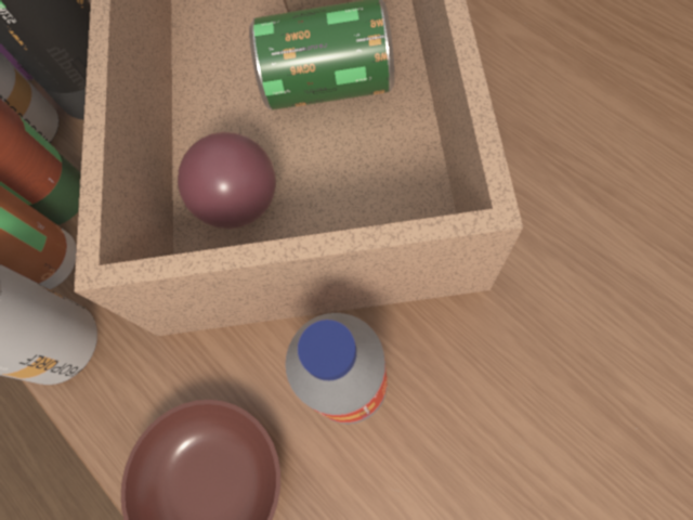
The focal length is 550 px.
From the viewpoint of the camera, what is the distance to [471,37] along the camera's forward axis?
1.180 ft

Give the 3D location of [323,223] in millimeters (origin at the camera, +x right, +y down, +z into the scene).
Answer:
(-19, -30, 452)

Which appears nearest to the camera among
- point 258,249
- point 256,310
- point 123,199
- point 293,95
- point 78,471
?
point 258,249

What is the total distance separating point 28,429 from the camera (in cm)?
129.8

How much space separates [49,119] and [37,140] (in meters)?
0.087

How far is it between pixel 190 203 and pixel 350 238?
0.152m

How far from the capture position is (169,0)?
544 mm

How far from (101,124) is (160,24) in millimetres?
192

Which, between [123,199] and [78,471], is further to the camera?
[78,471]

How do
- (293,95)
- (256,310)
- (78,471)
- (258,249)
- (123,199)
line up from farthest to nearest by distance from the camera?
1. (78,471)
2. (293,95)
3. (256,310)
4. (123,199)
5. (258,249)

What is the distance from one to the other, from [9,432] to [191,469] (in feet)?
3.807

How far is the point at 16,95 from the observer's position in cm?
45.3

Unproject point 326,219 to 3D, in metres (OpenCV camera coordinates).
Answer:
(-0.016, -0.033, 0.453)

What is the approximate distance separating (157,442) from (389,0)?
43.4 centimetres

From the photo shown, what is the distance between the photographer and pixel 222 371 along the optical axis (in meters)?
0.420

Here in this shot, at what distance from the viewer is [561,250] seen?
43.0 centimetres

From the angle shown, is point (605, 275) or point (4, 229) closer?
point (4, 229)

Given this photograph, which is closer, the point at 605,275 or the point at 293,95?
the point at 605,275

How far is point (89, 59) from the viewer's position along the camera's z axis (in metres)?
0.381

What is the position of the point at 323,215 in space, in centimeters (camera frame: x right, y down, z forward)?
(-1.9, -3.7, 45.5)

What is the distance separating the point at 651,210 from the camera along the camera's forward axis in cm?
43.4

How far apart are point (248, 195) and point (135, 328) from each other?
0.143 meters

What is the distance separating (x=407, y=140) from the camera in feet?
1.548
